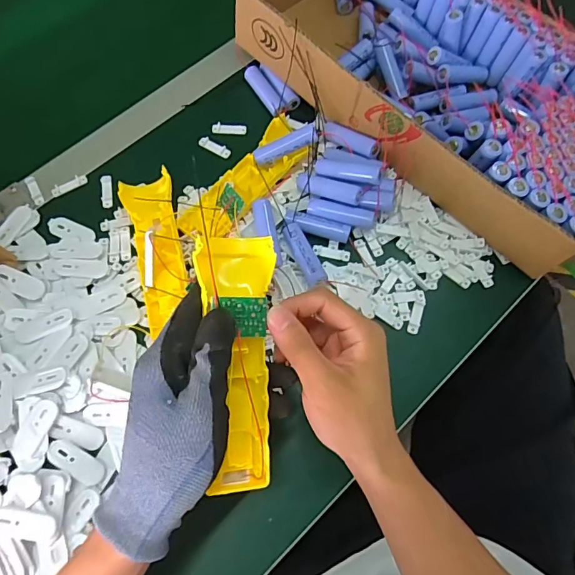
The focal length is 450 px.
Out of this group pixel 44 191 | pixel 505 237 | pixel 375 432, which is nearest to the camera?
pixel 375 432

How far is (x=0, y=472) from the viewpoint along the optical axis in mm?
357

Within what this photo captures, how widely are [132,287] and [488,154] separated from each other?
1.128 feet

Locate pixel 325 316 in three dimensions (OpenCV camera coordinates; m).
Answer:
(0.026, 0.019, 0.302)

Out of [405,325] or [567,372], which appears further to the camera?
[567,372]

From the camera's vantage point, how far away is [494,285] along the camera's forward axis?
435mm

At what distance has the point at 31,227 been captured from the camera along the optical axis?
447 millimetres

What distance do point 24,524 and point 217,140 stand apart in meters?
0.385

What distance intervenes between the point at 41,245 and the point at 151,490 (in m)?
0.296

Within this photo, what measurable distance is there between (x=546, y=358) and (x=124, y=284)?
1.623 feet

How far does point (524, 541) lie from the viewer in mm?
481

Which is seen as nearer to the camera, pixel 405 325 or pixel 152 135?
pixel 405 325

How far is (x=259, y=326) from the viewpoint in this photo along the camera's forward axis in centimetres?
28.7

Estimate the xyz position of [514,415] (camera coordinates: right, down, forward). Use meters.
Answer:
(0.265, 0.150, 0.532)

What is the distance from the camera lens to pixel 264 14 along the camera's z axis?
44.1 cm

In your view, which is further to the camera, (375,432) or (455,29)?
(455,29)

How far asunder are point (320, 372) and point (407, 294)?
0.182m

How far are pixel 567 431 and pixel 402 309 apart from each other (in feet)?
0.898

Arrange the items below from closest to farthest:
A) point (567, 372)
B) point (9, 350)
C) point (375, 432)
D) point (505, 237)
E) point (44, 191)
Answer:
point (375, 432) → point (9, 350) → point (505, 237) → point (44, 191) → point (567, 372)

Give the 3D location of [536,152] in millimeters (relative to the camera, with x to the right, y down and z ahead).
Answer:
(216, -117, 393)

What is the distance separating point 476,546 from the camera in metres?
0.323

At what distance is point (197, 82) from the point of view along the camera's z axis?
50.6 cm

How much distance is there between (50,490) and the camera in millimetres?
353
